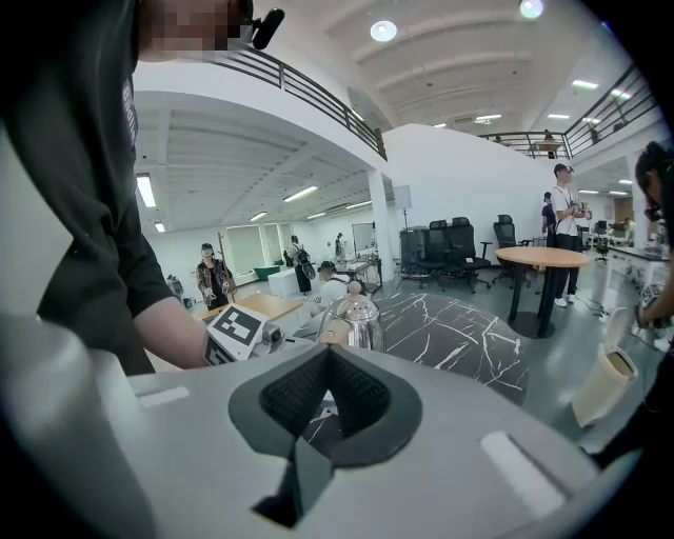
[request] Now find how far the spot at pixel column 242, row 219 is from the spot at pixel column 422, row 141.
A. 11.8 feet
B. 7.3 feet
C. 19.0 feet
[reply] C.
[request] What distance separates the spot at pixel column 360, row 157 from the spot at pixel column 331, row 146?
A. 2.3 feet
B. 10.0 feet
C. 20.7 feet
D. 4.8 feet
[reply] A.
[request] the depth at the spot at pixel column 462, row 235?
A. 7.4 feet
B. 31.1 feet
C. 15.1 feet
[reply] A.
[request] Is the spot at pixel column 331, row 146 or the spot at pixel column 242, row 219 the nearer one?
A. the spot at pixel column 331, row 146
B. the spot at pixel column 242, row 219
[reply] A.
